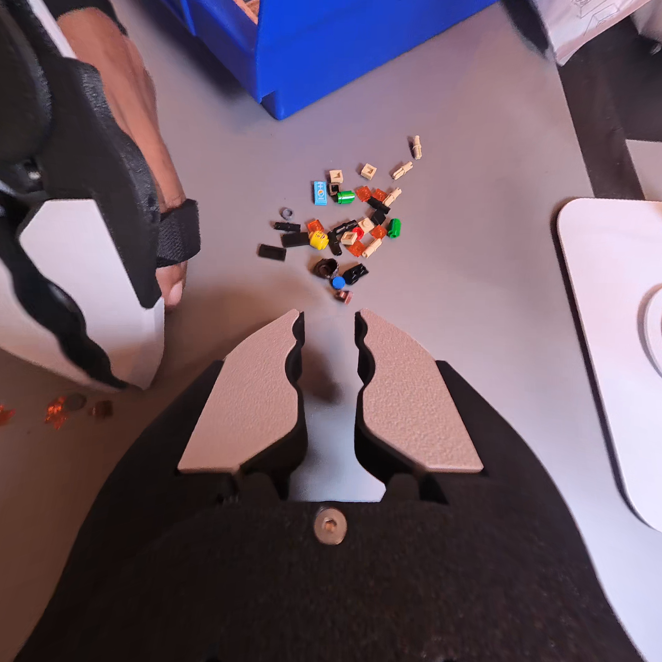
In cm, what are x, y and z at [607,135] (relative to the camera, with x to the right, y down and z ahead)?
(23.4, -16.6, 23.6)

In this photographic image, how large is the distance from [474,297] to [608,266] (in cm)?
10.8

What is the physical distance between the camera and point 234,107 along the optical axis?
0.633ft

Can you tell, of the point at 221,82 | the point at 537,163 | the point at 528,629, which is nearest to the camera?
the point at 528,629

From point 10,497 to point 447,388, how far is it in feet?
0.651

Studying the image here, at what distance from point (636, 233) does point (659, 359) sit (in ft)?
0.320

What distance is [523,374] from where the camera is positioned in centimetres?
17.8

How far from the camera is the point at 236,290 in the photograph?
0.165 m

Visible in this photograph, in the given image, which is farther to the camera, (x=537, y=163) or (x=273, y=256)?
(x=537, y=163)

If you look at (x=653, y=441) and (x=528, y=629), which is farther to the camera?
(x=653, y=441)

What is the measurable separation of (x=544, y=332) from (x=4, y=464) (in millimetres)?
309

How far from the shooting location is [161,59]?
0.633 feet

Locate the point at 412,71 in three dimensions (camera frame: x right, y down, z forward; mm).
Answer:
(65, -207, 223)

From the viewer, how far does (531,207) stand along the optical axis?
20.9cm

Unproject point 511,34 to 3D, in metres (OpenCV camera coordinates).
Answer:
(0.160, -0.264, 0.248)

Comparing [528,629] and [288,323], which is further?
[288,323]

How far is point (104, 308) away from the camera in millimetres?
106

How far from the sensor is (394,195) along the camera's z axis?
18.8cm

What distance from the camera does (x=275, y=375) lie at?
0.289 ft

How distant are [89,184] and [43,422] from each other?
12.5cm

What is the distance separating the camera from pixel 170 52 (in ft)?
0.641

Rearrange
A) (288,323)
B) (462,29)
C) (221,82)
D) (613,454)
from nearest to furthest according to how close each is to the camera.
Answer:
(288,323) < (613,454) < (221,82) < (462,29)

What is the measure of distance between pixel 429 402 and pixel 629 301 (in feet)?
0.724
